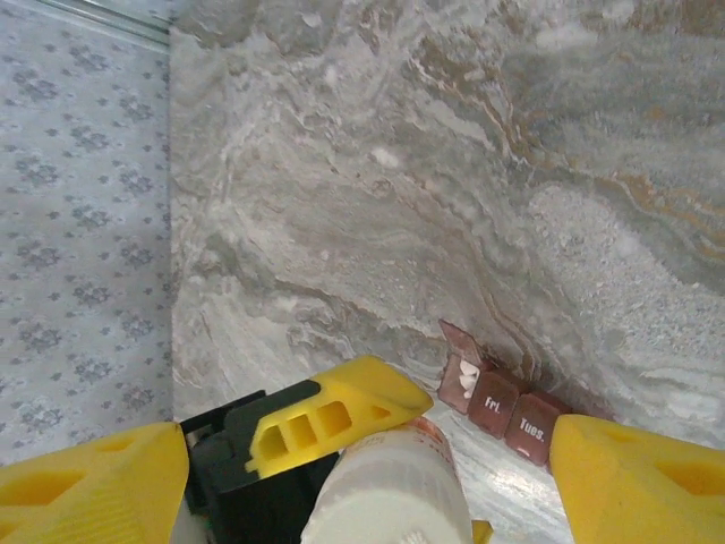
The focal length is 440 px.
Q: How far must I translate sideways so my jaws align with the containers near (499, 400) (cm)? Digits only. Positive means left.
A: -8.7
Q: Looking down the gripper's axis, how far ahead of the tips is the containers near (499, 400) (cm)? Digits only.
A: 15.5
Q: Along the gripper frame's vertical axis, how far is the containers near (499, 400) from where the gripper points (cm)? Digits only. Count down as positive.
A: 12.6
